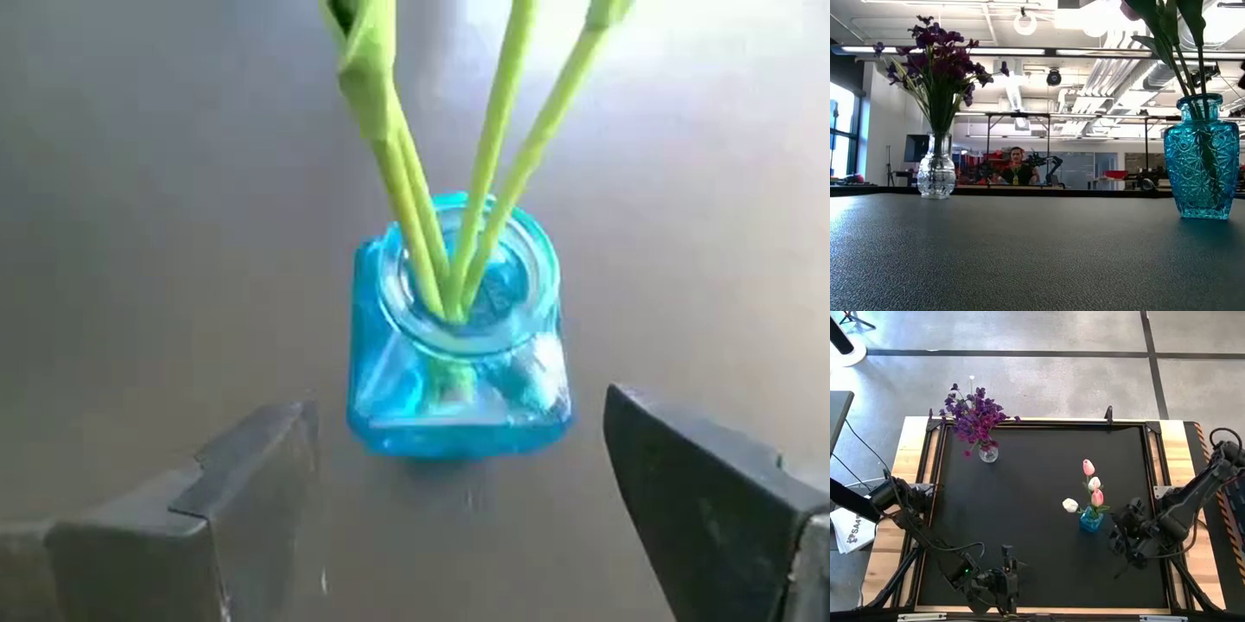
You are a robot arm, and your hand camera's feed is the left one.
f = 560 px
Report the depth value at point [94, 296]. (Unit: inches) 11.2
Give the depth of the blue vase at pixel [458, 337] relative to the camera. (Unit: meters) 0.140
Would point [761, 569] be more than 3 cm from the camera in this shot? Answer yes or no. Yes
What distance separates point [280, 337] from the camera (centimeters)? 27.5
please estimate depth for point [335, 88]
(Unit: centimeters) 34.2
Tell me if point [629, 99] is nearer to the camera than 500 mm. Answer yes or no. Yes
